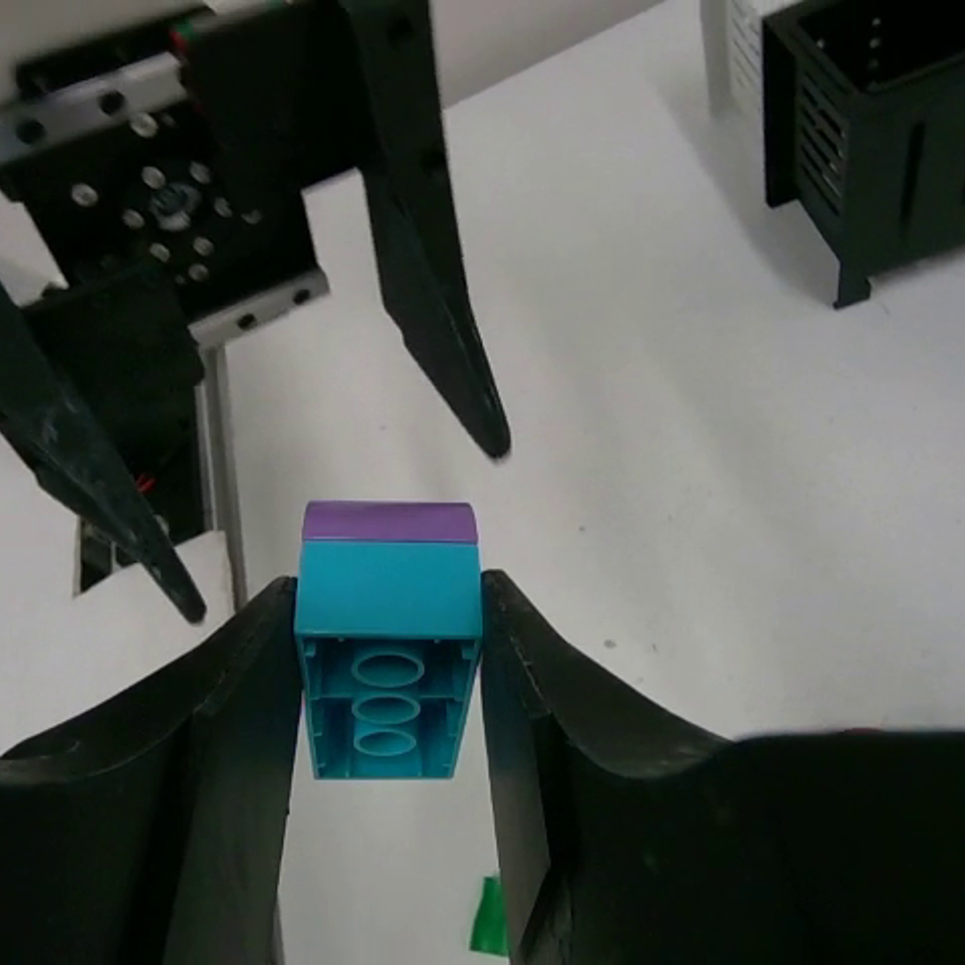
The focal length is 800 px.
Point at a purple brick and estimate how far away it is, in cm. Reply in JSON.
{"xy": [330, 521], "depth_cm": 14.5}
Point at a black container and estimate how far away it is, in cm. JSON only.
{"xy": [911, 109], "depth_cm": 36.1}
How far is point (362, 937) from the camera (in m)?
0.386
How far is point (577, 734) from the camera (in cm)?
7.5
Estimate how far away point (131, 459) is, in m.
0.584
